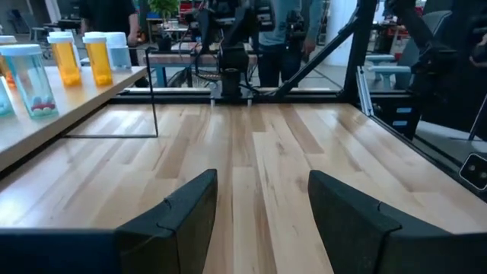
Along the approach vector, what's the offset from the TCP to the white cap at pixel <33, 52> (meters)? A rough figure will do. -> 0.12 m.
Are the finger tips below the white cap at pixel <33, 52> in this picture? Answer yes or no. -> Yes.
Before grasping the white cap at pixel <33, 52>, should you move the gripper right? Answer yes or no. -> No.
